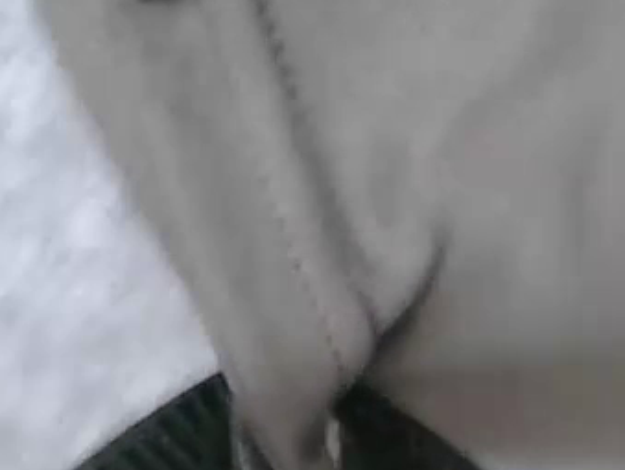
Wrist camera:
Question: Please report the distance between the lens and the spot at (59, 301).
Answer: 4.7 inches

Question: Give the depth of the spot at (235, 349) relative to the camera.
Answer: 4.7 inches

Question: Check which of the spot at (207, 467) and the spot at (281, 441) is farther from the camera.
Answer: the spot at (281, 441)

Question: how far is the spot at (281, 441) from the spot at (59, 301) in real life
Answer: 1.5 inches

